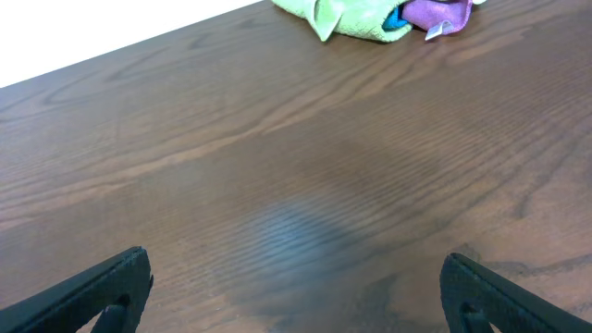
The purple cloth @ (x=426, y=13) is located 15 in from the end effector's fingertips.
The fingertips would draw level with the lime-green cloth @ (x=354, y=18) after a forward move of 14 in.
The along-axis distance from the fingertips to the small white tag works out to 13 in.
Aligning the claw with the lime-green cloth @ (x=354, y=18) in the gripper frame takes 3 in right and 3 in up.
